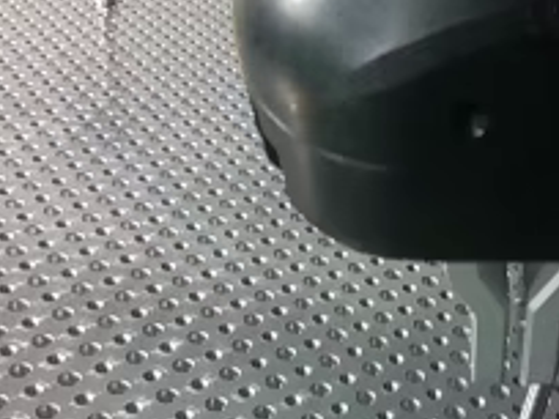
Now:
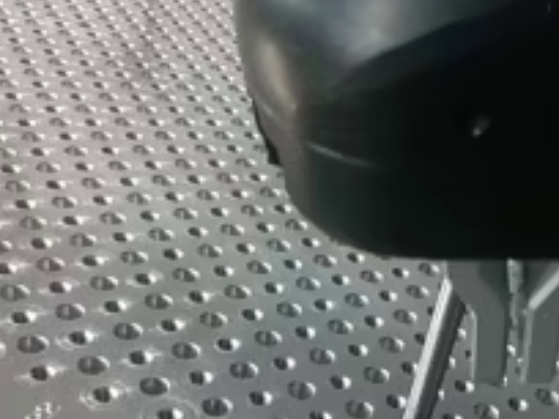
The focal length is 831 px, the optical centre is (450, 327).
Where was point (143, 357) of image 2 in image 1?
out of view
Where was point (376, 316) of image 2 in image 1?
[435, 388]
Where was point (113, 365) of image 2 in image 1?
out of view
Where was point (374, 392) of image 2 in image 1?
out of view
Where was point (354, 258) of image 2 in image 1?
[399, 334]
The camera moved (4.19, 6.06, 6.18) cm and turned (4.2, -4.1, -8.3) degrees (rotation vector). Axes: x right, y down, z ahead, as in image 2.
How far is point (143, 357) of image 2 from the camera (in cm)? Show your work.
Match in image 1: out of view, so can't triangulate
Depth ≈ 26.6 cm
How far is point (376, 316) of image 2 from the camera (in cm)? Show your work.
Match in image 1: (435, 388)
Lens distortion: small
With the camera's turn undone = (435, 388) rotated by (-4.2, 4.1, 8.3) degrees = (481, 451)
Disparity in y = 451 - 316 = 135 px
Pixels from centre = 451 - 327 = 124 px
Depth = (focal length · move down - pixels from centre · move ahead) / disparity = (831 · 6.06 - 124 · 6.18) / 135 = (5035.86 - 766.32) / 135 = 4269.54 / 135 = 31.6 cm
